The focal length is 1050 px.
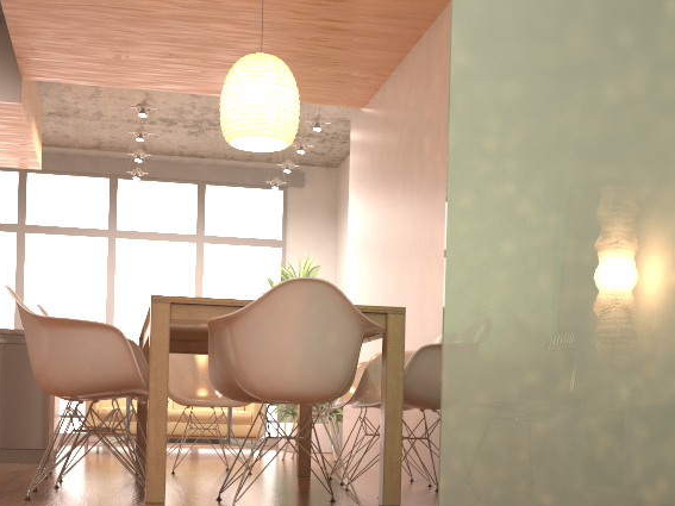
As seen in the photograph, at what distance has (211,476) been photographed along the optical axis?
19.4 ft

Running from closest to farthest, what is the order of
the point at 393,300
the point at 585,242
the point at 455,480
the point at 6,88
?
1. the point at 455,480
2. the point at 585,242
3. the point at 393,300
4. the point at 6,88

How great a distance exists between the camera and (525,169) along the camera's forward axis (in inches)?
115

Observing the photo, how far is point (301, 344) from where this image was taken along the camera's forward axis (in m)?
3.89

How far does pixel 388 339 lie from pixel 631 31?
1.66 metres

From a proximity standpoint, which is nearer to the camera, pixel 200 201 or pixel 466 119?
pixel 466 119

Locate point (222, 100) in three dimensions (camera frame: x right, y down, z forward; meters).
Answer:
(-0.59, -0.76, 5.53)

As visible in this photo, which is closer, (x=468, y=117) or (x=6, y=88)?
(x=468, y=117)

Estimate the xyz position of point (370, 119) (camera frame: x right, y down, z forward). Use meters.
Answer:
(0.25, -0.99, 8.23)

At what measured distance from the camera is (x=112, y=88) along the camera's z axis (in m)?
10.2

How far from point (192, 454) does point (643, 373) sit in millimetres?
7073

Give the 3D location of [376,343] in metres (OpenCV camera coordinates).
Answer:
(0.28, 0.65, 7.60)

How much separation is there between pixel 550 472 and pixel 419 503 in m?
1.66

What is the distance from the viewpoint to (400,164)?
7276mm

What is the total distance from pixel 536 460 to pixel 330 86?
5.49 meters

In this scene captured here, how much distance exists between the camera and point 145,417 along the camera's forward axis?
5.96 meters

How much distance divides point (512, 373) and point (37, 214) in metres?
10.1

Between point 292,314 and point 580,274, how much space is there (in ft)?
4.19

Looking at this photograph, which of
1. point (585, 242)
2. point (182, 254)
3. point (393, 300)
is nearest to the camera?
point (585, 242)

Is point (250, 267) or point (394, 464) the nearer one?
point (394, 464)

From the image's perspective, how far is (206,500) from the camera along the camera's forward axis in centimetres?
419

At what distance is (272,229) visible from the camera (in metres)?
12.7

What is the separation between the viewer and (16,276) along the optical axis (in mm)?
12005
